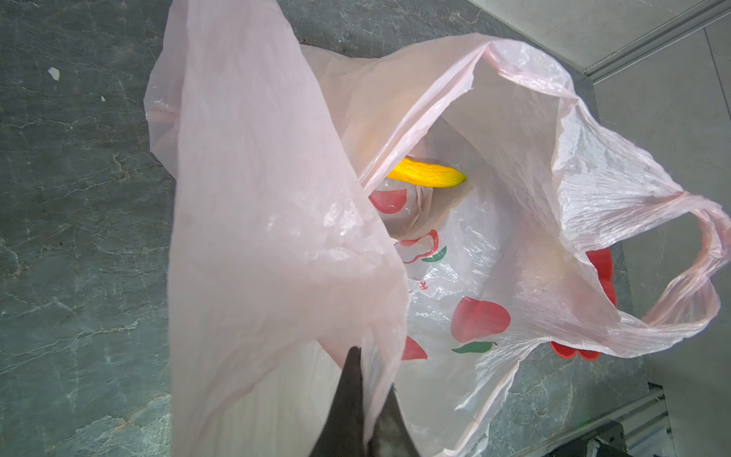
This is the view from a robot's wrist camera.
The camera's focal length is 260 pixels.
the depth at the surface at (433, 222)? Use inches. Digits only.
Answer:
11.9
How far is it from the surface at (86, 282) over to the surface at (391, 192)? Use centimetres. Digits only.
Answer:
29.5
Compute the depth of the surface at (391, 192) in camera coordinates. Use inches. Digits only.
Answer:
13.1
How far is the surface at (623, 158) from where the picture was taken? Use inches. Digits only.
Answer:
6.5
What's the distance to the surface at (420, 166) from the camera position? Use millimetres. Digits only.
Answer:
325
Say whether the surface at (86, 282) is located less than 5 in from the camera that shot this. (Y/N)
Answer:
N
